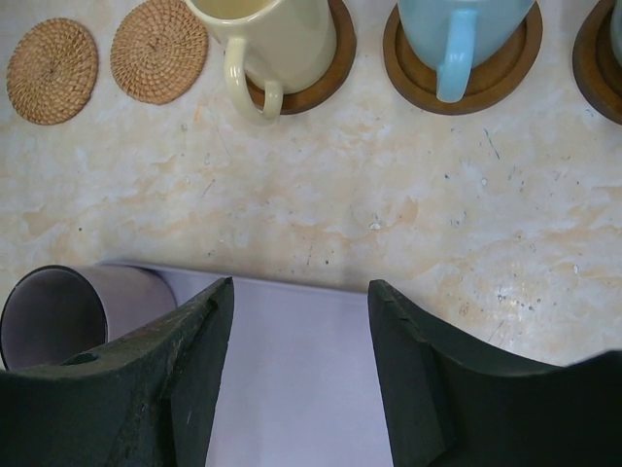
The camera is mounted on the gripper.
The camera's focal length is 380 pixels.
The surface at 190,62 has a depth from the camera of 33.1 centimetres.
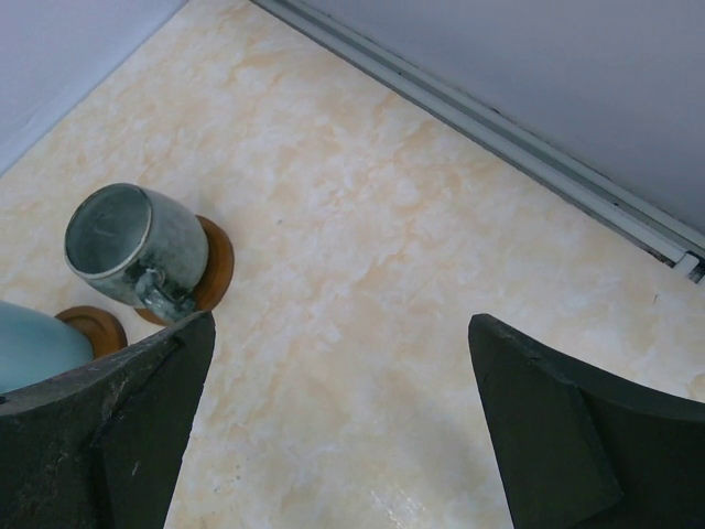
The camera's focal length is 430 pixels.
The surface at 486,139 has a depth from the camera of 37.7 centimetres.
